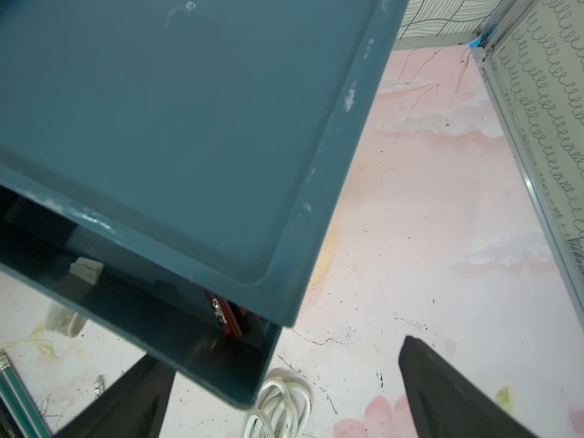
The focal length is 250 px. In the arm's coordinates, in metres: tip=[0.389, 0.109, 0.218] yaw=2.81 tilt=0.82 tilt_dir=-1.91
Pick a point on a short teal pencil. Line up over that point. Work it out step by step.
Short teal pencil: pixel (3, 362)
Spot straight below the gripper: (284, 326)
Offset right in the image ≈ -0.308 m
Offset up in the image ≈ -0.037 m
Image right, in the arm's axes = (cos(yaw), sin(yaw)) = (cos(2.81), sin(2.81)) = (-0.946, 0.326)
Image up, in the arm's axes = (-sin(yaw), cos(yaw)) = (-0.326, -0.946)
Move = offset right × image right + offset up × image up = -0.308 × (-0.946, 0.326) + (-0.037) × (-0.326, -0.946) = (0.303, -0.065) m
Target = tip + move = (0.389, 0.109) + (0.303, -0.065) = (0.692, 0.044) m
Distance to move = √(0.303² + (-0.065)²) = 0.310 m
Lined up to begin with (within 0.02 m)? 0.310 ≥ 0.02, so no
